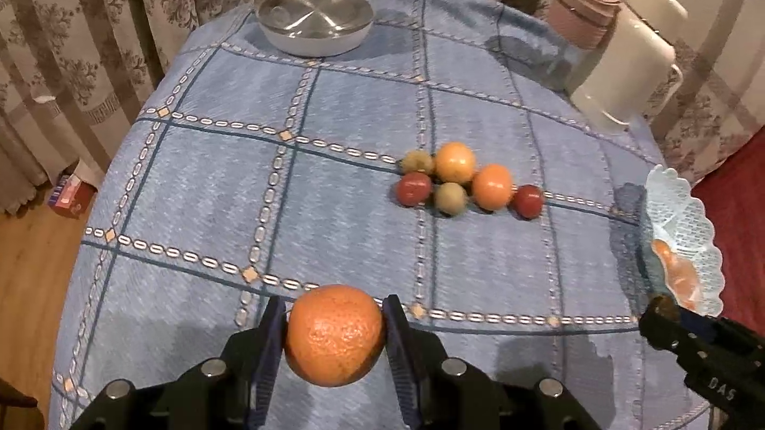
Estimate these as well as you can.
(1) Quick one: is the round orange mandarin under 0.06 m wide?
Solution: yes
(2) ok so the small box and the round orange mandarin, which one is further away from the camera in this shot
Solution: small box
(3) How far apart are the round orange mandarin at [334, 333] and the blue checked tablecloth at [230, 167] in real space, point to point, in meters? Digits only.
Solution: 0.210
